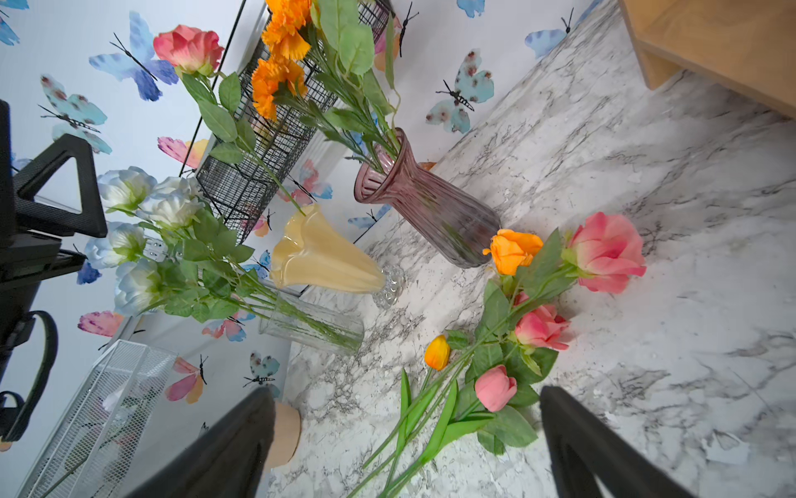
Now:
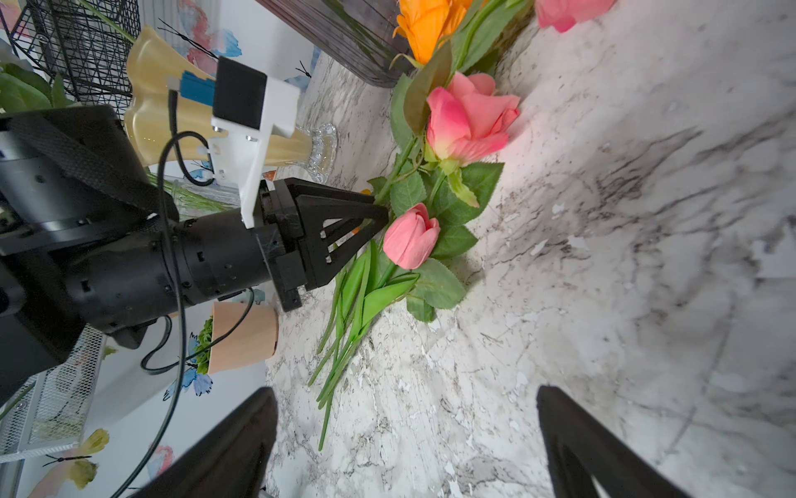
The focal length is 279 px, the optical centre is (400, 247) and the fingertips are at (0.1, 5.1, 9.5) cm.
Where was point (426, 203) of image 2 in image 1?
[503, 364]
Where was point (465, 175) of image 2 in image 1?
[532, 352]
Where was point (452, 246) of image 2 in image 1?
[522, 398]
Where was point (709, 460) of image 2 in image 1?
out of view
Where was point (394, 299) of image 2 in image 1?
[470, 431]
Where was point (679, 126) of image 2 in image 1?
[659, 367]
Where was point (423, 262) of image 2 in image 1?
[502, 408]
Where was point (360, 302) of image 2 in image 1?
[437, 428]
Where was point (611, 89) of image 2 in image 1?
[622, 333]
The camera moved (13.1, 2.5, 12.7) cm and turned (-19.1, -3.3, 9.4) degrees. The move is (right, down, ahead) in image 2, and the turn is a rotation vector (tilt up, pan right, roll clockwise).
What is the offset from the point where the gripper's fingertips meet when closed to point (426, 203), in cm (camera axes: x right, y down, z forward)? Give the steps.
Same point in image 1: (503, 364)
Lens distortion: small
Corrected for the turn = (503, 364) rotated by (19.1, 3.3, -9.4) degrees = (524, 248)
Disparity in x = 524 − 426 = 98 px
Pixels from centre = 524 − 400 = 124 px
Depth = (focal length × move right − pixels from centre × move ahead) / disparity = (279 × 13.1 − 124 × 12.7) / 98 = (3654.9 − 1574.8) / 98 = 2080.1 / 98 = 21.2 cm
Right of the camera ≈ 2.0 cm
Down from the camera ≈ -3.1 cm
From the fingertips = (right, down, depth) − fingertips = (2.0, -3.1, 21.2) − (0.1, 5.1, 9.5) = (1.9, -8.2, 11.7) cm
Would closing now pinch that exact spot? no
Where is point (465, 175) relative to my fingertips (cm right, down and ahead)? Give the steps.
Same point in image 1: (532, 352)
Lens distortion: small
Corrected for the turn = (532, 352) rotated by (19.1, 3.3, -9.4) degrees = (552, 233)
Disparity in x = 552 − 465 = 87 px
Pixels from centre = 552 − 400 = 152 px
Depth = (focal length × move right − pixels from centre × move ahead) / disparity = (279 × 13.1 − 152 × 12.7) / 87 = (3654.9 − 1930.4) / 87 = 1724.5 / 87 = 19.8 cm
Right of the camera ≈ 4.6 cm
Down from the camera ≈ -4.7 cm
From the fingertips = (right, down, depth) − fingertips = (4.6, -4.7, 19.8) − (0.1, 5.1, 9.5) = (4.5, -9.8, 10.3) cm
Would closing now pinch that exact spot? no
